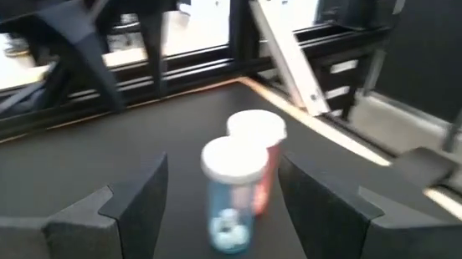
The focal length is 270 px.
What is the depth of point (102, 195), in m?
0.07
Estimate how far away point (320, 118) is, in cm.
25.9
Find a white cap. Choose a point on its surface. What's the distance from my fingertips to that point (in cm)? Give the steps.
Where the fingertips would meet: pixel (221, 167), depth: about 11.0 cm
White cap: pixel (233, 159), depth: about 12.0 cm
Forward = object depth - fingertip depth = 12.0 - 11.0 = 1.0 cm
Right of the fingertips: about 0.6 cm
Down from the fingertips: about -0.2 cm
Total distance = sqrt(forward^2 + right^2 + down^2) = sqrt(1.0^2 + 0.6^2 + (-0.2)^2) = 1.2 cm
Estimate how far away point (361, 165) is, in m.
0.20
